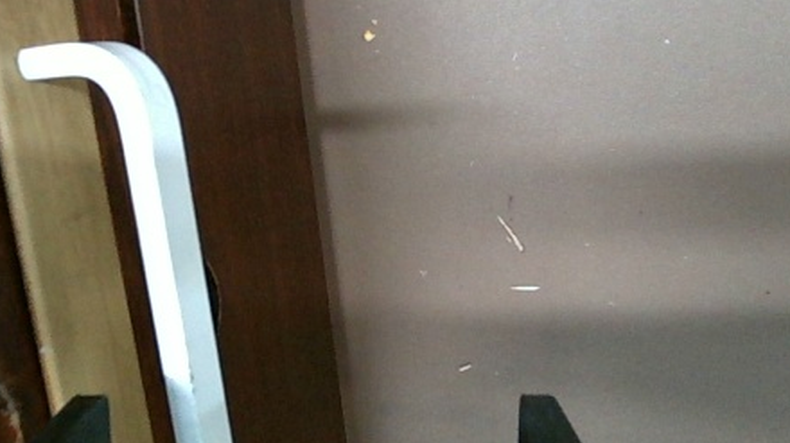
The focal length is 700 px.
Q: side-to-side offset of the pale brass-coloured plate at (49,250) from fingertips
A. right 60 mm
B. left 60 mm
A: B.
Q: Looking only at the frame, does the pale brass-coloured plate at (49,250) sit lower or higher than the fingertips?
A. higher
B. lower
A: A.
